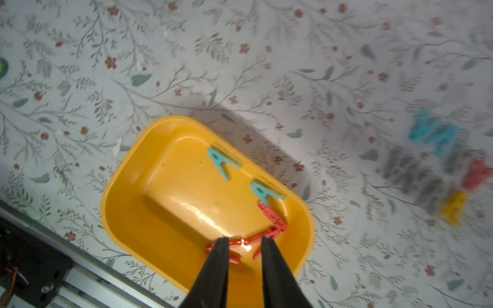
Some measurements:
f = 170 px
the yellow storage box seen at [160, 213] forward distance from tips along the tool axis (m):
0.134
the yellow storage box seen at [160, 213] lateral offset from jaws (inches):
left by 5.2
